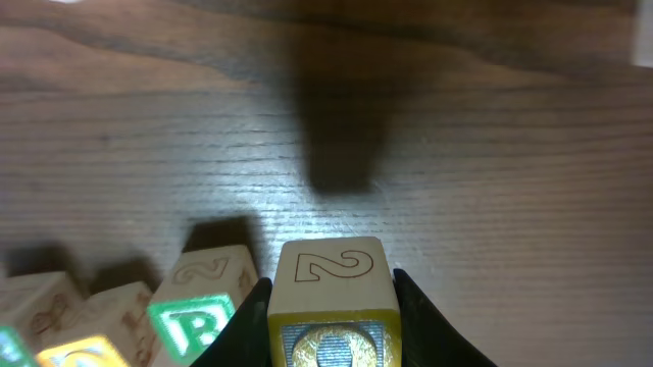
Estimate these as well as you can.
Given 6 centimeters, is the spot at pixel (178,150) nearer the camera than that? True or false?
False
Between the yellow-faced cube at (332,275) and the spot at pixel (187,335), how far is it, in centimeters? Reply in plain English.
The 3D distance between the spot at pixel (187,335) and the yellow-faced cube at (332,275) comes to 7.1 centimeters.
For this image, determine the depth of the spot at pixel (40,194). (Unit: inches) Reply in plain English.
The spot at pixel (40,194) appears at a camera distance of 5.1 inches.
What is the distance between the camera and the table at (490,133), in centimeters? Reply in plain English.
The table at (490,133) appears at a camera distance of 11.9 centimeters.
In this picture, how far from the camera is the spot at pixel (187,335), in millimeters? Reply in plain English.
The distance between the lens and the spot at pixel (187,335) is 118 millimeters.
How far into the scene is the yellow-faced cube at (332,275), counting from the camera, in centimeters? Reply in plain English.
Seen from the camera, the yellow-faced cube at (332,275) lies at a depth of 8.0 centimeters.
